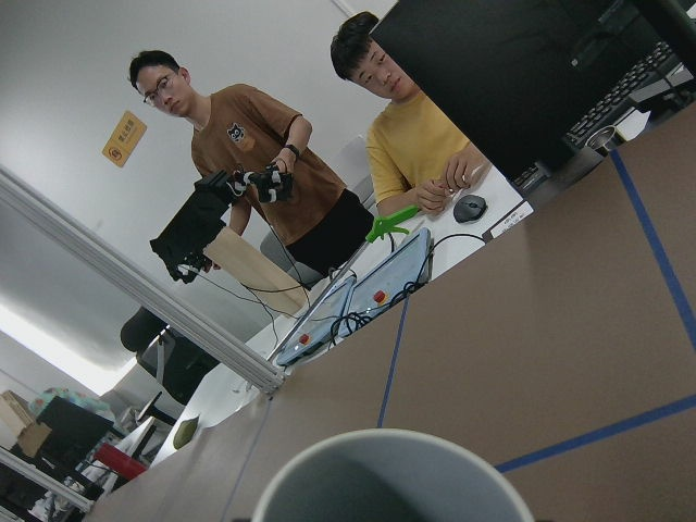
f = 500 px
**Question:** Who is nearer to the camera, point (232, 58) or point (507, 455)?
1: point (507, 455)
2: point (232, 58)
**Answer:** 1

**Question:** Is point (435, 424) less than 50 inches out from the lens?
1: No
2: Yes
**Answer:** 2

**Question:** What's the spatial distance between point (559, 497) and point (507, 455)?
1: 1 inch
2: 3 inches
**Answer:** 2

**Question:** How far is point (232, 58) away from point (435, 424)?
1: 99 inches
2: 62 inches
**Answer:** 1

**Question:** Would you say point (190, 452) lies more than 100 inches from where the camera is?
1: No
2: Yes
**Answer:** 1

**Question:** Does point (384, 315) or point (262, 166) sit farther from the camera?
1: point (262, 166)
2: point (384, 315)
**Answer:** 1

